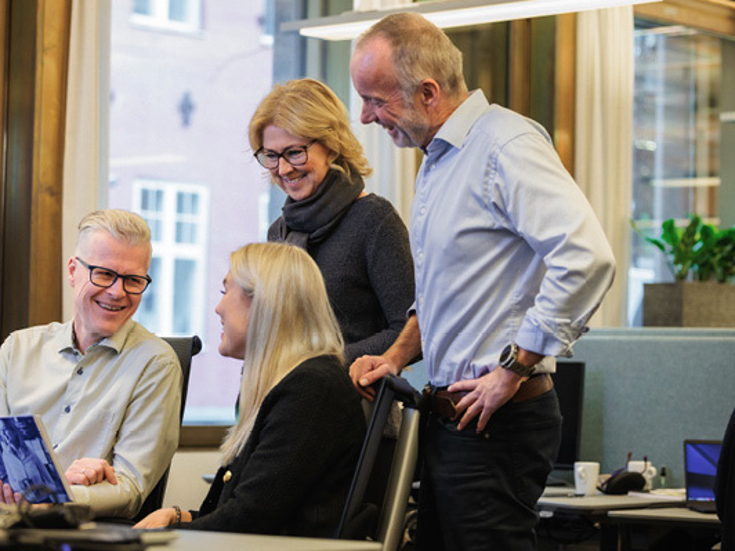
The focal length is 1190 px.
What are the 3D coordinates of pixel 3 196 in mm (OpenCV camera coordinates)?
(-1439, -311, 4680)

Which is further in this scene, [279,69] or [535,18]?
[535,18]

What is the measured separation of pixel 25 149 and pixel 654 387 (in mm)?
2581

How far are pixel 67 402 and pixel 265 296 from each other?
62cm

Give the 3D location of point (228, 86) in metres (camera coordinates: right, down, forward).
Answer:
(-0.64, -0.88, 5.51)

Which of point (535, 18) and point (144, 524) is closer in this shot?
point (144, 524)

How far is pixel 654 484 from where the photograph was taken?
4426 millimetres

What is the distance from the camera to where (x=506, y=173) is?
2.12m

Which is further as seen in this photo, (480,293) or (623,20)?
(623,20)

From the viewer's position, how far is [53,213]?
4690 mm

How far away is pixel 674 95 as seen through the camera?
819 centimetres

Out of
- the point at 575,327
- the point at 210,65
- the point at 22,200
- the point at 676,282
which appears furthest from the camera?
the point at 676,282

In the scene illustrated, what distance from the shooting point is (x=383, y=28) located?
2.25 meters

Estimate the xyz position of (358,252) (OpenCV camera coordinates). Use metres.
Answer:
(-0.02, -0.05, 2.64)

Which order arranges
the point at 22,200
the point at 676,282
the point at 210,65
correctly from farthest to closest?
the point at 676,282 → the point at 210,65 → the point at 22,200

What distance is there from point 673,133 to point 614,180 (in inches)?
51.5

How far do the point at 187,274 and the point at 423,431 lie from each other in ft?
10.6

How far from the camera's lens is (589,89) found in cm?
702

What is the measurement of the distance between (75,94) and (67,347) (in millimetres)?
2321

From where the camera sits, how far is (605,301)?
23.1ft

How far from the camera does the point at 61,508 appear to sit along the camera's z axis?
1487 mm

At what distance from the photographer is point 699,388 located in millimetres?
4395

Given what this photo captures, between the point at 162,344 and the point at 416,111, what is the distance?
2.69ft
